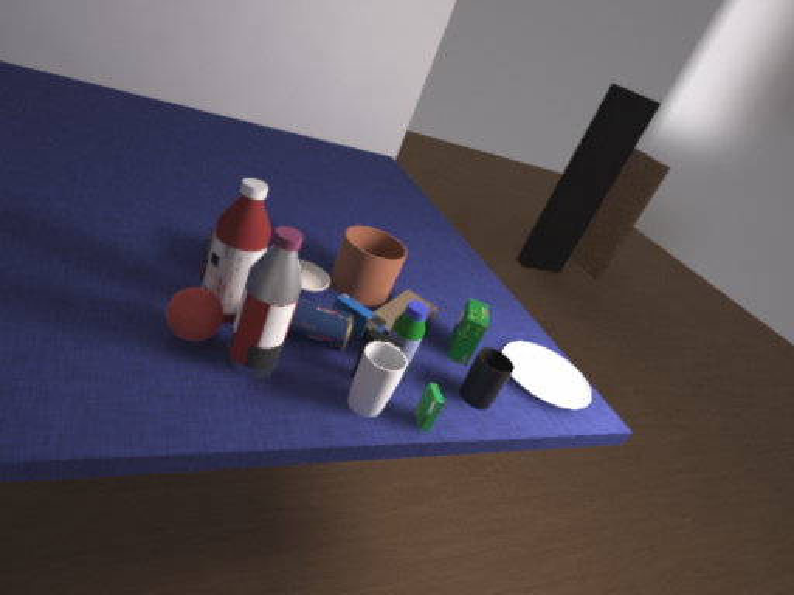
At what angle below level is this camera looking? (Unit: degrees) 28
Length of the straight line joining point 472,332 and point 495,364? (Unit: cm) 6.1
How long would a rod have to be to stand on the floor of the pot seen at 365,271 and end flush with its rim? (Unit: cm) 8.6
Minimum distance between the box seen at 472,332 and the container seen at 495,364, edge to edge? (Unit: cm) 4.2
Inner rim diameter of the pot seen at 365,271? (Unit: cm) 9.7
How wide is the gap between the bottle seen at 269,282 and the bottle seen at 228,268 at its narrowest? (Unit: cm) 4.5
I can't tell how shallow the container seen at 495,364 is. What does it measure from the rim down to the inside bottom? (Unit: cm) 6.2
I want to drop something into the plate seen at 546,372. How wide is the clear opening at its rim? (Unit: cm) 15.0
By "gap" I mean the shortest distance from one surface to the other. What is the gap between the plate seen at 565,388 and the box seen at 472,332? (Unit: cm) 5.5
